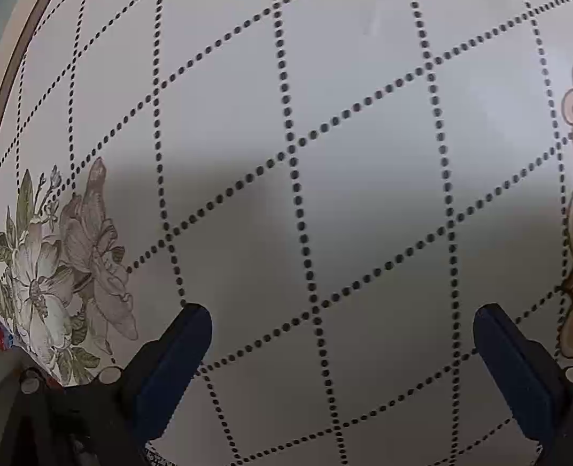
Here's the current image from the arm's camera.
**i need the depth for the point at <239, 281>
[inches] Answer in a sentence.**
Looking through the camera, the point at <239, 281> is about 5.2 inches away.

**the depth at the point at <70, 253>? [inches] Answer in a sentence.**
From the viewpoint of this photo, the point at <70, 253> is 5.8 inches away.

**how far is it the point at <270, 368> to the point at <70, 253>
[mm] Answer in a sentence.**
A string stretched from the point at <270, 368> to the point at <70, 253> would measure 118 millimeters.

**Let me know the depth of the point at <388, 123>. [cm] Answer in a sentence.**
The distance between the lens and the point at <388, 123> is 11.4 centimeters.

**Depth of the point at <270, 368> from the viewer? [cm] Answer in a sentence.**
From where the picture was taken, the point at <270, 368> is about 13.7 centimeters away.

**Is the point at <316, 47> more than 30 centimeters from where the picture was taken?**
No.

